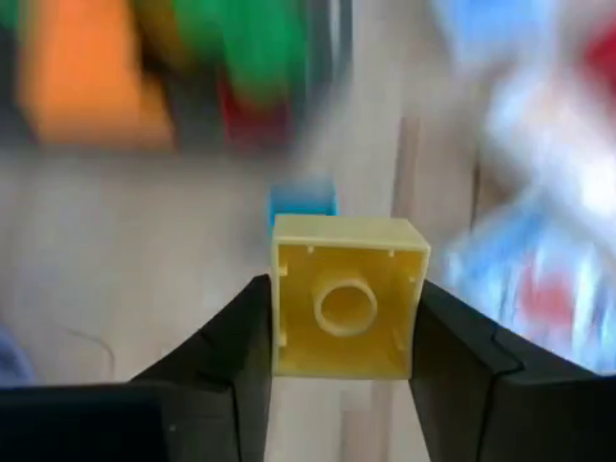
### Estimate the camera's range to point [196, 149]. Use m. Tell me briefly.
From where the picture was taken, point [196, 149] is about 0.232 m away.

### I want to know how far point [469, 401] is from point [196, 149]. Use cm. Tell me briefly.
Measured point to point, point [469, 401] and point [196, 149] are 20.0 cm apart.

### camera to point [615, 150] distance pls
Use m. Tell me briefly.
Measured from the camera, point [615, 150] is 0.234 m away.

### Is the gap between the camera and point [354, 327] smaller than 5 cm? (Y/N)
N.

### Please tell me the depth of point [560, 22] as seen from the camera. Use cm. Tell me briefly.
The distance from the camera to point [560, 22] is 26.9 cm.

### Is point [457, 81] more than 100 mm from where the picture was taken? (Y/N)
Y.

